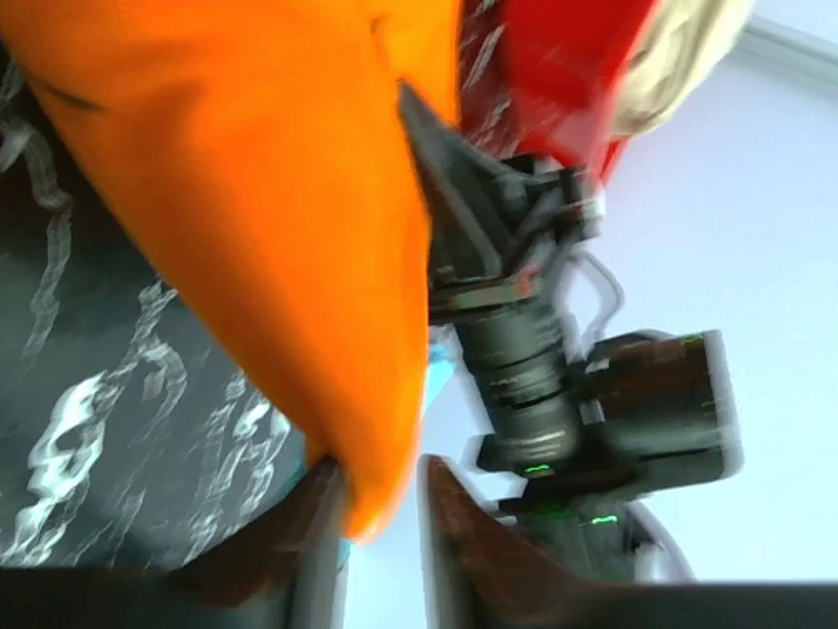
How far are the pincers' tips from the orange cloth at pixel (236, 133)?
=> Approximately 77mm
